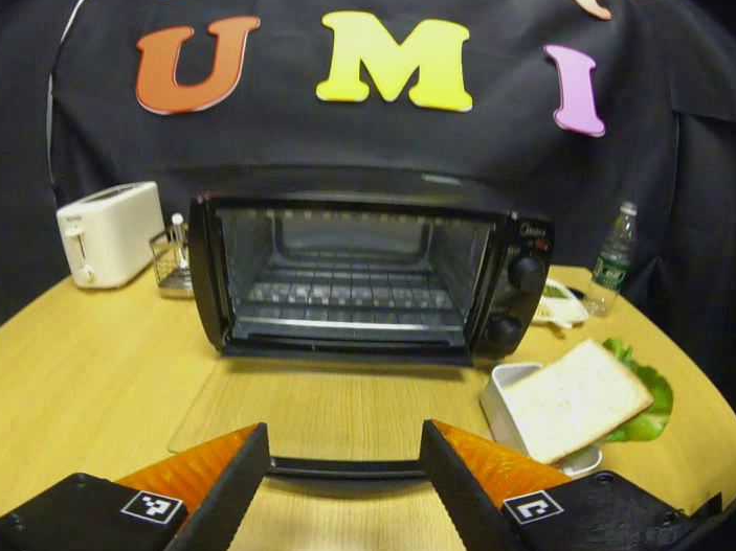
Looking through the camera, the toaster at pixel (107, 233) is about 36.6 cm away.
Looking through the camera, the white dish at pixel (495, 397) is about 25.1 cm away.
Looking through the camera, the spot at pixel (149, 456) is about 18.1 cm away.
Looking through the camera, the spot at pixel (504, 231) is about 26.3 cm away.
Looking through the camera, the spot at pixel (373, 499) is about 18.2 cm away.
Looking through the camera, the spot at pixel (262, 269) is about 39.8 cm away.
